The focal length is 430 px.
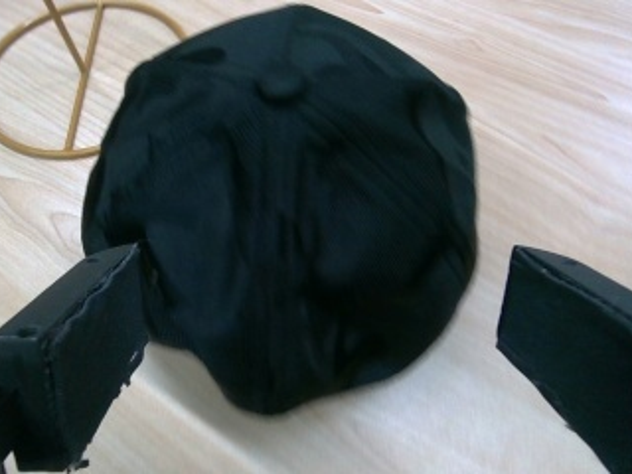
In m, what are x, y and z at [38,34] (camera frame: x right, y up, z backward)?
(-0.229, 0.167, -0.335)

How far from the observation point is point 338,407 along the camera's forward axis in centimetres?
22.2

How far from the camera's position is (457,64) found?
1.088 ft

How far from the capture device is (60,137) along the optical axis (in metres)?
0.288

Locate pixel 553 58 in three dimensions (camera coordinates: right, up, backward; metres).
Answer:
(0.180, 0.136, -0.339)

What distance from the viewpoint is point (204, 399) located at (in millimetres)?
220

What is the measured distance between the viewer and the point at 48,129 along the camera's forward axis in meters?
0.290

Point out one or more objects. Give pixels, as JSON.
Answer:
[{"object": "cap", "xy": [291, 198]}]

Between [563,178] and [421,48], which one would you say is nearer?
[563,178]

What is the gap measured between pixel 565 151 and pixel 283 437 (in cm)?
25.6

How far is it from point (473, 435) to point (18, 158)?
327mm

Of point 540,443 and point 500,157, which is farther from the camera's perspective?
point 500,157

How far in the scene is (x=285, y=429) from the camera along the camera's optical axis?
0.216 meters

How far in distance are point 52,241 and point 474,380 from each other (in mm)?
257

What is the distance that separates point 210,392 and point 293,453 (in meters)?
0.052

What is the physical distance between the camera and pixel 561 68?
334mm

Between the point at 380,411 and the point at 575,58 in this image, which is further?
the point at 575,58

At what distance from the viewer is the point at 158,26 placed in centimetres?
34.1
